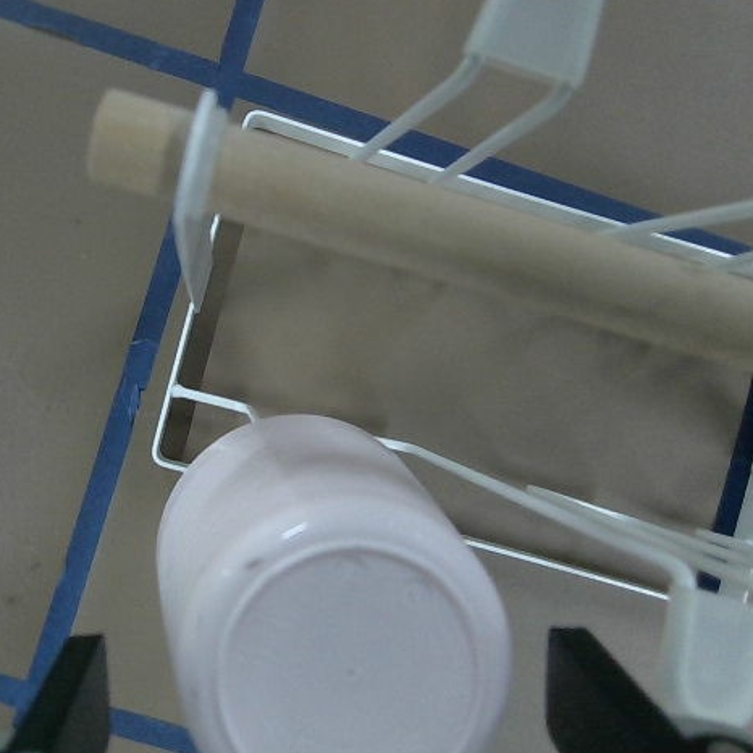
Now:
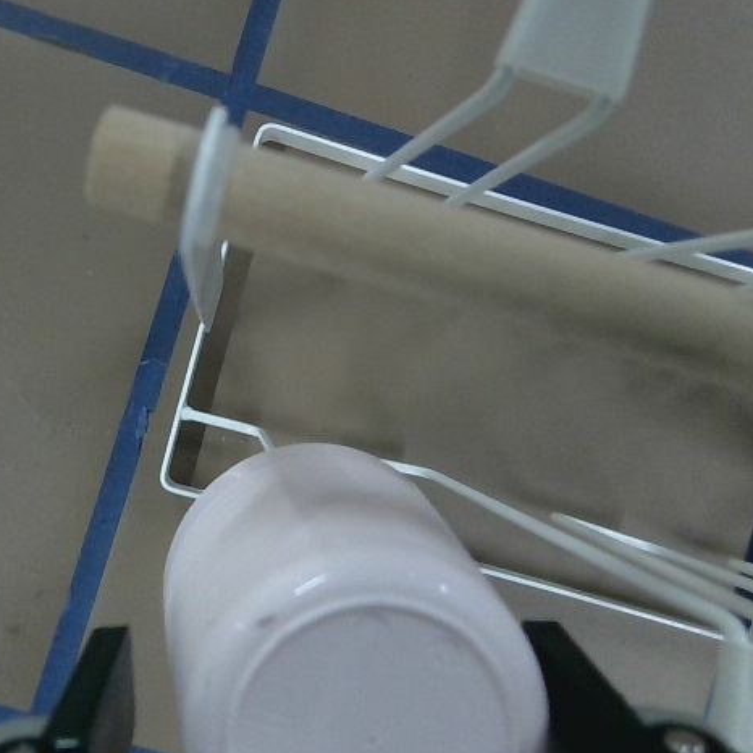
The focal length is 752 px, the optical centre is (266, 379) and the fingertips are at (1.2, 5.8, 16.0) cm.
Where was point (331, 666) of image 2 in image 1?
[313, 605]
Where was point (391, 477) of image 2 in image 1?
[372, 443]
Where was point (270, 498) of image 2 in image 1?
[257, 459]
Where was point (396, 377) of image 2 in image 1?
[379, 356]
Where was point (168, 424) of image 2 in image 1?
[160, 401]
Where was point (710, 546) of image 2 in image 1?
[678, 517]
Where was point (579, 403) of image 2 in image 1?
[554, 380]
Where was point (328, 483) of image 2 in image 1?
[312, 446]
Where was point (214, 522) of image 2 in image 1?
[204, 484]
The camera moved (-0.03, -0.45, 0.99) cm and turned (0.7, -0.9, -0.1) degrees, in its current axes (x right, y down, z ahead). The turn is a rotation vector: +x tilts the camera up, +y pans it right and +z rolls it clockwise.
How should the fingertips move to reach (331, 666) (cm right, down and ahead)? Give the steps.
Match in image 1: (313, 605)
Lens distortion: small
Corrected for the turn = (313, 605) rotated by (-0.7, 0.9, 0.1) degrees = (325, 615)
Shift in y = 615 − 666 = -51 px
Pixels from centre = 615 − 379 = 236 px
Depth = (focal length × move down − pixels from centre × move ahead) ÷ shift = (752 × (-0.45) − 236 × 0.99) ÷ (-51) = (-338.4 − 233.64) ÷ (-51) = -572.04 ÷ (-51) = 11.2 cm
Right of the camera = (x − centre x) × depth ÷ focal length = (331 − 266) × 11.2 ÷ 752 = 1.0 cm
Down from the camera = (y − centre y) × depth ÷ focal length = (666 − 379) × 11.2 ÷ 752 = 4.3 cm
From the fingertips = (right, down, depth) − fingertips = (1.0, 4.3, 11.2) − (1.2, 5.8, 16.0) = (-0.2, -1.5, -4.8) cm
Is that point where the fingertips would close? no
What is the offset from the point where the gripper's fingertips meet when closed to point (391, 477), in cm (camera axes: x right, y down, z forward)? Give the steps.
Match in image 1: (372, 443)
Lens distortion: small
Corrected for the turn = (372, 443) rotated by (-0.7, 0.9, 0.1) degrees = (384, 453)
Shift in y = 453 − 477 = -24 px
Pixels from centre = 453 − 379 = 74 px
Depth = (focal length × move down − pixels from centre × move ahead) ÷ shift = (752 × (-0.45) − 74 × 0.99) ÷ (-24) = (-338.4 − 73.26) ÷ (-24) = -411.66 ÷ (-24) = 17.2 cm
Right of the camera = (x − centre x) × depth ÷ focal length = (391 − 266) × 17.2 ÷ 752 = 2.9 cm
Down from the camera = (y − centre y) × depth ÷ focal length = (477 − 379) × 17.2 ÷ 752 = 2.2 cm
From the fingertips = (right, down, depth) − fingertips = (2.9, 2.2, 17.2) − (1.2, 5.8, 16.0) = (1.7, -3.6, 1.2) cm
Is that point where the fingertips would close? no
